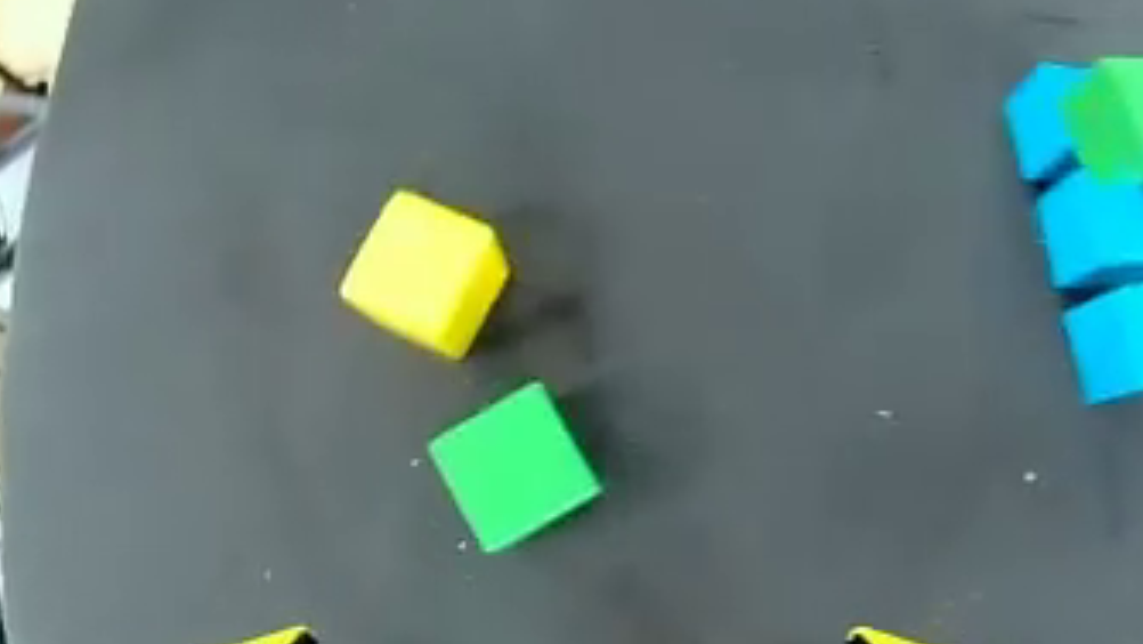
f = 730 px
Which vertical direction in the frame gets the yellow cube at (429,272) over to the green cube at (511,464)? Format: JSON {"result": "down"}
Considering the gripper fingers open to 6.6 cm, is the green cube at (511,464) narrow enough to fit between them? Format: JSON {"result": true}
